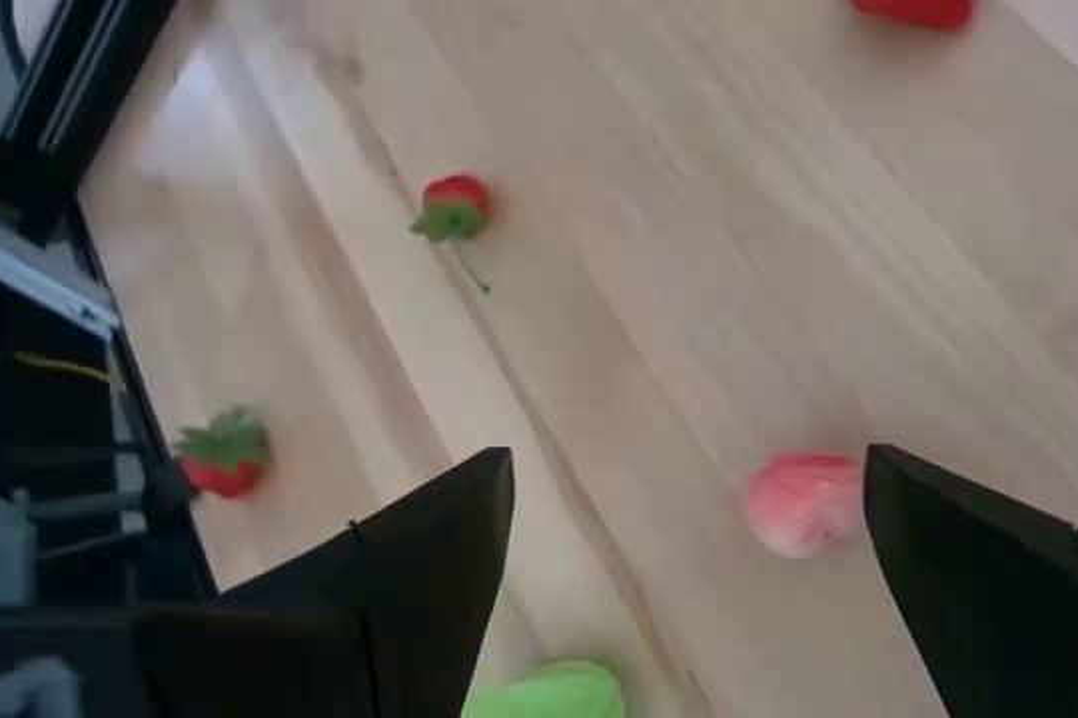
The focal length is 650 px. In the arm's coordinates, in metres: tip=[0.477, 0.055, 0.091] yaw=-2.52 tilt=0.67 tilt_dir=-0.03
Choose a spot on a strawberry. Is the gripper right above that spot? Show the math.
Strawberry: pixel (218, 449)
Spot straight below the gripper: (826, 435)
Gap right in the picture ~ -0.272 m
Gap up in the picture ~ -0.017 m
Picture right, in the arm's axes = (cos(yaw), sin(yaw)) = (cos(-2.52), sin(-2.52)) = (-0.813, -0.582)
Picture up, in the arm's axes = (-sin(yaw), cos(yaw)) = (0.582, -0.813)
Move = gap right * picture right + gap up * picture up = -0.272 * (-0.813, -0.582) + (-0.017) * (0.582, -0.813) = (0.211, 0.172) m
New position = tip + move = (0.477, 0.055) + (0.211, 0.172) = (0.688, 0.227) m
Distance to move = sqrt(0.211**2 + 0.172**2) = 0.272 m
Lined up (within 0.02 m)? 0.272 >= 0.02, so no
